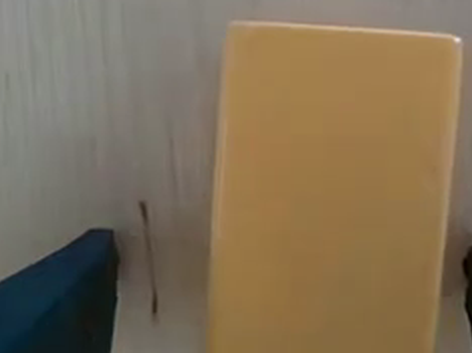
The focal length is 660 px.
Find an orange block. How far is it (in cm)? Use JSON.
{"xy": [327, 255], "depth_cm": 8.3}
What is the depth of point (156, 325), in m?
0.113
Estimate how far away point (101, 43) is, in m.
0.110
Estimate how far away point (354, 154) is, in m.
0.082
